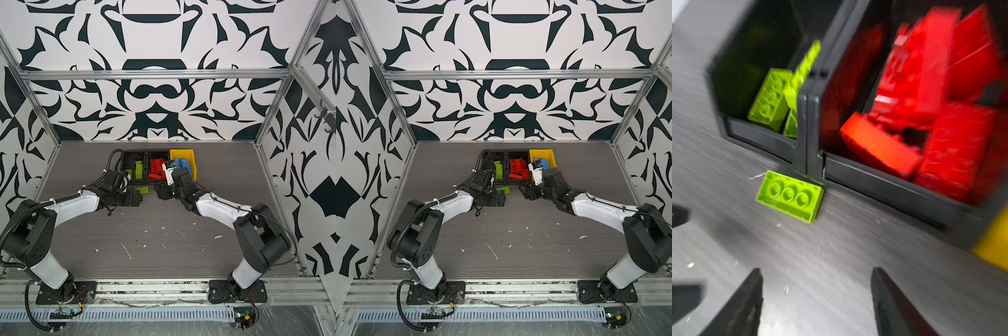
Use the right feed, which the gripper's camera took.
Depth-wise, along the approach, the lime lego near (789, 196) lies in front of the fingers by nine centimetres.
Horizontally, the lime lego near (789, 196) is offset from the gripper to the left.
